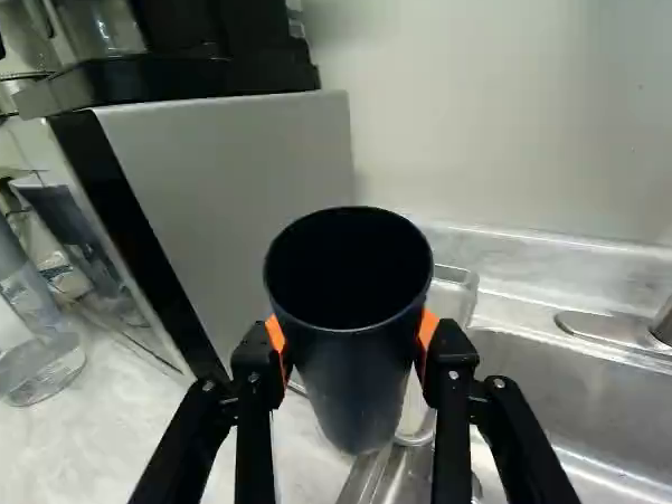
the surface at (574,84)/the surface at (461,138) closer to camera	surface at (574,84)
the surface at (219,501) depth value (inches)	9.2
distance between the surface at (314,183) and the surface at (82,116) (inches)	9.6
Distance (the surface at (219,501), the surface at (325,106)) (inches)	17.9
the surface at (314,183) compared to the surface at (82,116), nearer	surface at (82,116)
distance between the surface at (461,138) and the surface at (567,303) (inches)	11.9
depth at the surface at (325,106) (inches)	14.6
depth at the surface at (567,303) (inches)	14.7
